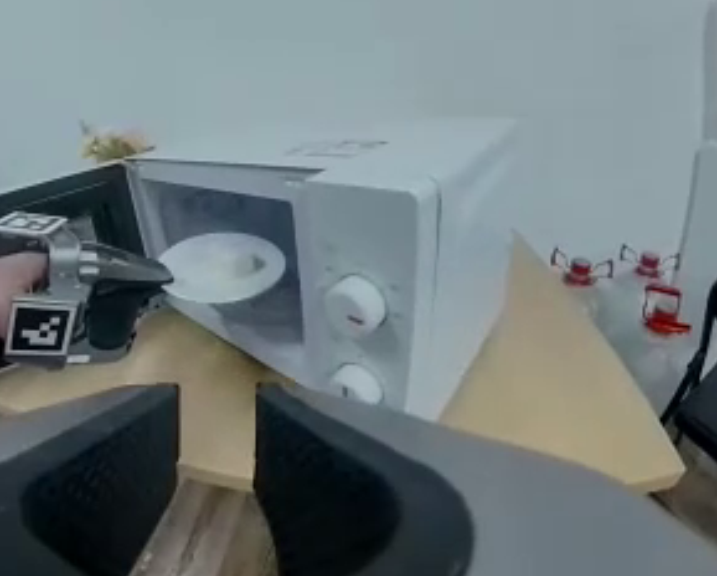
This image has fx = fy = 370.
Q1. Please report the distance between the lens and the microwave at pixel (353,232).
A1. 9.3 inches.

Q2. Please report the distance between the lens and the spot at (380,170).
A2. 9.7 inches.

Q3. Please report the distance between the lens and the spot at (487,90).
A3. 37.6 inches.

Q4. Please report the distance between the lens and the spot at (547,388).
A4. 16.9 inches.

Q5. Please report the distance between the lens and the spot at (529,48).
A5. 35.6 inches.

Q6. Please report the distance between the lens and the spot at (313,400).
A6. 4.1 inches.

